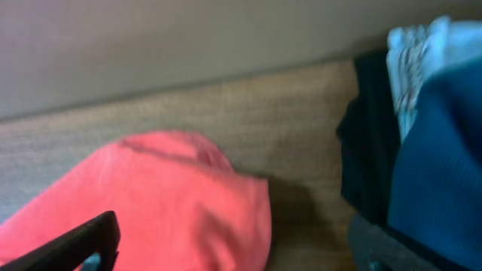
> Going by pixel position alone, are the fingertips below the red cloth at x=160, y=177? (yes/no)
yes
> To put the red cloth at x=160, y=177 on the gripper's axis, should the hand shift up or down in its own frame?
down
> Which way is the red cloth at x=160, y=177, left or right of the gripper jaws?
left
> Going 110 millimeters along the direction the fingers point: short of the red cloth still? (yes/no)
no
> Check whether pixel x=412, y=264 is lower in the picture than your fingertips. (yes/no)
yes
